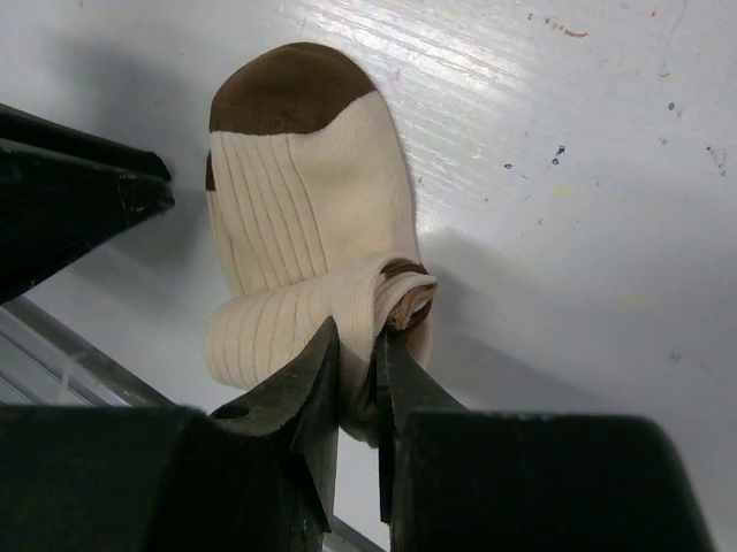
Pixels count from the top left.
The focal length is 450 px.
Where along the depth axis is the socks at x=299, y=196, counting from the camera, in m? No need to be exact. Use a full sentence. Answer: Relative to the camera, the socks at x=299, y=196 sits at a depth of 0.17 metres.
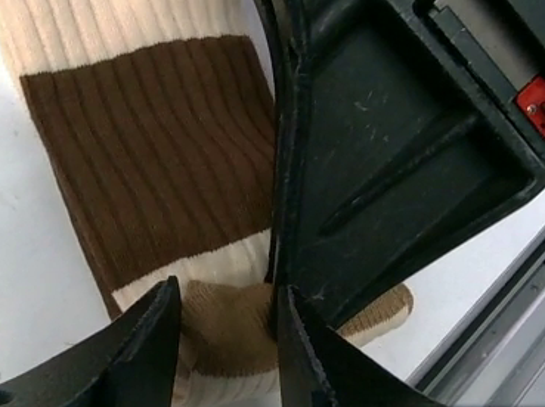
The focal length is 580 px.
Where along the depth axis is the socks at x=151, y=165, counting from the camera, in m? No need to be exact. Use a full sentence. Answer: Relative to the camera, the socks at x=151, y=165 sits at a depth of 0.17 metres.
